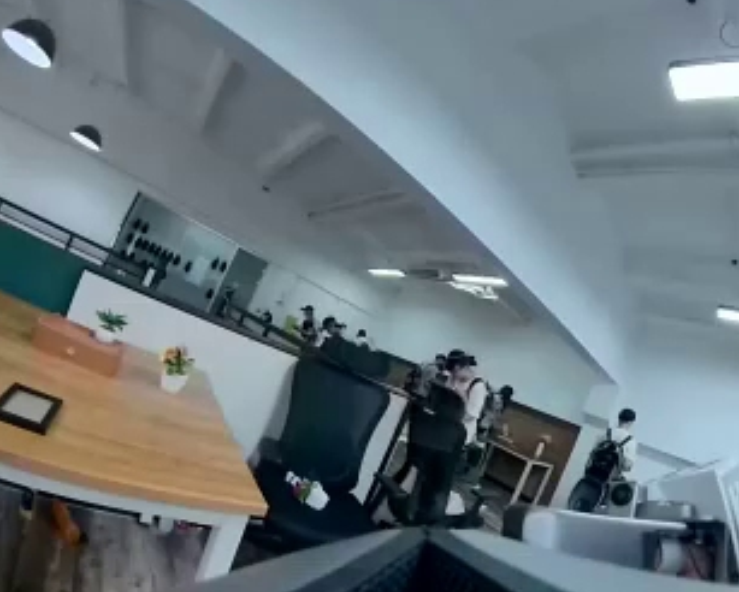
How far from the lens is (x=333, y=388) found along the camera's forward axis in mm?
1736

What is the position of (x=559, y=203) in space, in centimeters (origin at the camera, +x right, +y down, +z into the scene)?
(159.8, -83.8, 285.6)

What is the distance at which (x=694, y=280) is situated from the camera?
3.09 m

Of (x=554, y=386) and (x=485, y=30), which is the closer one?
(x=485, y=30)

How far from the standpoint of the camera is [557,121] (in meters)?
2.68

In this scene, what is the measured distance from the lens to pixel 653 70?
1.75 m

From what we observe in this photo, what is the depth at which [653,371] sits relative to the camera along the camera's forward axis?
3643mm

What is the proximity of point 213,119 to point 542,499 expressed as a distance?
7.25 meters

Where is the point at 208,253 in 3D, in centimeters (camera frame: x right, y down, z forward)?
(-294.8, -81.0, 657.2)

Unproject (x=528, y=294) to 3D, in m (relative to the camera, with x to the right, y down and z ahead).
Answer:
(1.284, -0.032, 2.787)

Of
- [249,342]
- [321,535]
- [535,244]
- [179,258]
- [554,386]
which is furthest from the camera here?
[179,258]

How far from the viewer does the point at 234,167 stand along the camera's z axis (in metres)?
6.18

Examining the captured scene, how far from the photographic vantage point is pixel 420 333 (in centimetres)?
612.0

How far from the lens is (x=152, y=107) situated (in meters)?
5.30

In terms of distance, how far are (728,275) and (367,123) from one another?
12.437 feet

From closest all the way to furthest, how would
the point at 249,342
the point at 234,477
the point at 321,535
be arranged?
the point at 234,477 → the point at 321,535 → the point at 249,342

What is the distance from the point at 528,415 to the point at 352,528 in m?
4.23

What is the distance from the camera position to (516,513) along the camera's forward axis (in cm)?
14.1

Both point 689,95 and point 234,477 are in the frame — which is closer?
point 234,477

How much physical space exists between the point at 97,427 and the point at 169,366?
39.1 centimetres

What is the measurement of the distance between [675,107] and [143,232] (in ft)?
24.10

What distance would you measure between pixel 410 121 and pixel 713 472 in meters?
2.19

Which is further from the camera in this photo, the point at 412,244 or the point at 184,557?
the point at 412,244
